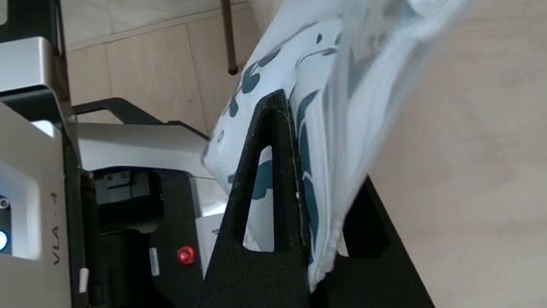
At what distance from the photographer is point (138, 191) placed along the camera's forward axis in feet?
2.657

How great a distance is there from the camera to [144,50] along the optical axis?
3.728 ft

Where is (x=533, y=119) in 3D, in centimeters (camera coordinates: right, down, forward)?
(12.8, -1.8, 24.0)

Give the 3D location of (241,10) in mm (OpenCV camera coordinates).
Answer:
(-78, -350, 1135)

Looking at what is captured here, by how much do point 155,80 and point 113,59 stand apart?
12.7 centimetres

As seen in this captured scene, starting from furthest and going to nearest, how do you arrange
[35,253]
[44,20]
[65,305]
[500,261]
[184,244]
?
1. [184,244]
2. [44,20]
3. [65,305]
4. [35,253]
5. [500,261]

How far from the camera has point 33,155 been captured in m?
0.371

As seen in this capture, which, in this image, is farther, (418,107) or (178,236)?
(178,236)

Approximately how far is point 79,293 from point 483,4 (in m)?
0.374

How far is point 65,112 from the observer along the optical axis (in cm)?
45.2

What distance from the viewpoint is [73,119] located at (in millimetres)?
463

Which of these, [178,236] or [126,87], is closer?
[178,236]

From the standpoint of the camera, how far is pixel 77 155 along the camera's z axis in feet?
1.504

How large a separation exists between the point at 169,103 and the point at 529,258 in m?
0.955

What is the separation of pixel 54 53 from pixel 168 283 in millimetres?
409

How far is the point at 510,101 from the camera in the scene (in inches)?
9.57

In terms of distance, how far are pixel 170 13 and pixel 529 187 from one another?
106.8 cm

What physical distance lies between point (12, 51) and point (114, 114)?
40.5cm

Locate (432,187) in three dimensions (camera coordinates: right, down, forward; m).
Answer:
(0.075, 0.015, 0.233)

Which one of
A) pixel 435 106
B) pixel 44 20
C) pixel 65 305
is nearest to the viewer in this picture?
pixel 435 106

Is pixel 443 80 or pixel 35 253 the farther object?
pixel 35 253

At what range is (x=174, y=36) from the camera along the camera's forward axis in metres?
1.141

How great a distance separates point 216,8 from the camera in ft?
3.786
